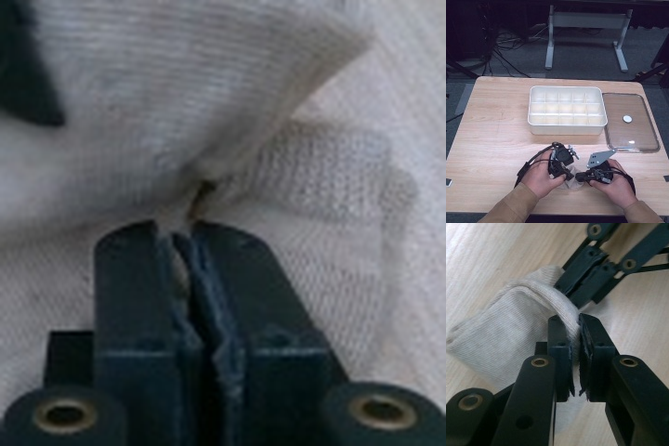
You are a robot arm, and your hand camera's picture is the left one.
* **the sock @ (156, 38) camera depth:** 3.0 in
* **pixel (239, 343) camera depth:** 2.5 in
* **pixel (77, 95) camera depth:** 3.0 in
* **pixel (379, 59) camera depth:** 5.4 in
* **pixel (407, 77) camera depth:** 5.4 in
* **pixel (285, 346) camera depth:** 2.5 in
